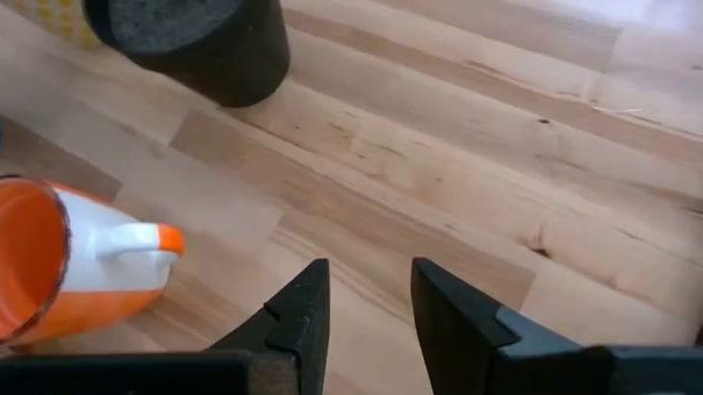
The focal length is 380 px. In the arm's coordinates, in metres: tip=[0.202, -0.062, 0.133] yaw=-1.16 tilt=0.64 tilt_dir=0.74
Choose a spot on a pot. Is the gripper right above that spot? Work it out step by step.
Pot: pixel (194, 45)
Spot straight below the gripper: (407, 291)
Gap right in the image ≈ -0.104 m
Gap up in the image ≈ 0.129 m
Image right, in the arm's axes = (cos(yaw), sin(yaw)) = (cos(-1.16), sin(-1.16)) = (0.399, -0.917)
Image up, in the arm's axes = (-sin(yaw), cos(yaw)) = (0.917, 0.399)
Move = gap right × image right + gap up × image up = -0.104 × (0.399, -0.917) + 0.129 × (0.917, 0.399) = (0.077, 0.147) m
Target = tip + move = (0.202, -0.062) + (0.077, 0.147) = (0.279, 0.085) m
Length of the move = √(0.077² + 0.147²) = 0.166 m
Lined up (within 0.02 m)? 0.166 ≥ 0.02, so no
